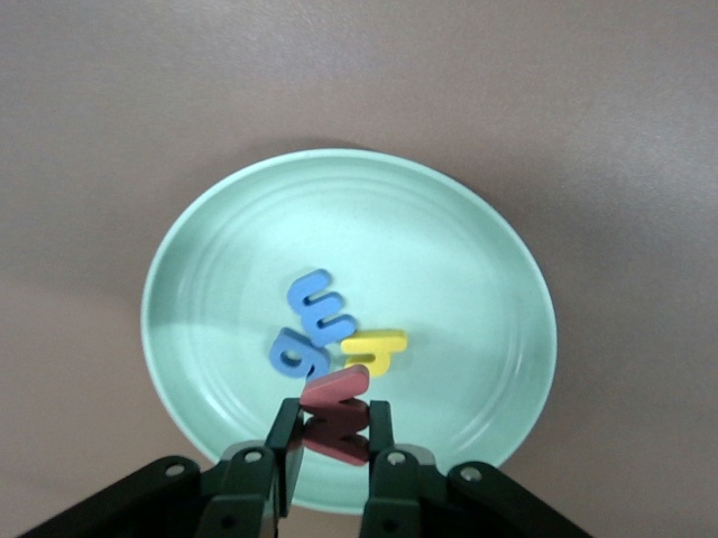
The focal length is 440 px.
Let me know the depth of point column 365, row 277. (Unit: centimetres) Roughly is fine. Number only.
22
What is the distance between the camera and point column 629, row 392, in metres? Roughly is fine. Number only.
0.24
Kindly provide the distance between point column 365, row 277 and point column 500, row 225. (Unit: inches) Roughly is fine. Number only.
3
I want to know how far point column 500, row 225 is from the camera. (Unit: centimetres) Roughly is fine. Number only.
18
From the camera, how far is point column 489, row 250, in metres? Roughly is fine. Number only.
0.20
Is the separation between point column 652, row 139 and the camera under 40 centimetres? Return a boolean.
True
